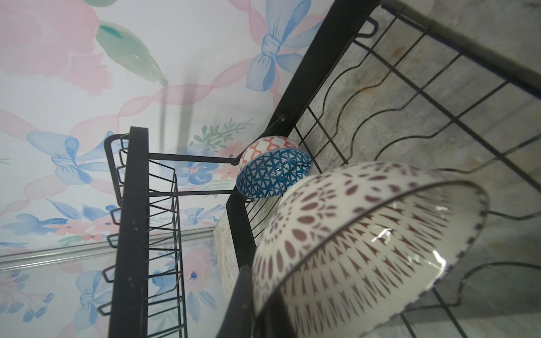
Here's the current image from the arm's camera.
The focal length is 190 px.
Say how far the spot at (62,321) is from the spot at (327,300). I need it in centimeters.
It's about 76 cm.

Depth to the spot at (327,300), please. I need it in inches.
Looks like 5 in.

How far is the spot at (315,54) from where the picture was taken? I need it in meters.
That's 0.23 m.

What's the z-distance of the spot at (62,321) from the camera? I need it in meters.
Close to 0.51 m.

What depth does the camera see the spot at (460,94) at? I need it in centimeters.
Depth: 15 cm.

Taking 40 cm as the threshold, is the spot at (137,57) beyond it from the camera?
No

